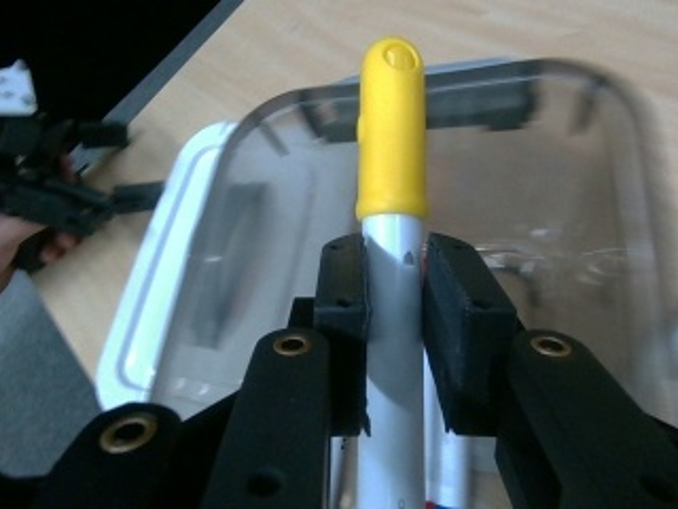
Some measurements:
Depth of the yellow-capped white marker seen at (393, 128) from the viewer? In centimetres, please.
About 10.5 cm from the camera.
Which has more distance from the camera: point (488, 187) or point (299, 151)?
That would be point (488, 187).
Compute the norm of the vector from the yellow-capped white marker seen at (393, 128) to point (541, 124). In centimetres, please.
My estimate is 10.5 cm.
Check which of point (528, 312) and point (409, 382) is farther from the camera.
That's point (528, 312).
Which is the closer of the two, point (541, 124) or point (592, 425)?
It's point (592, 425).
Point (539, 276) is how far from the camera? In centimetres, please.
Close to 26.1 cm.
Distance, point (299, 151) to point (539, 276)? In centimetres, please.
They're about 15.3 cm apart.
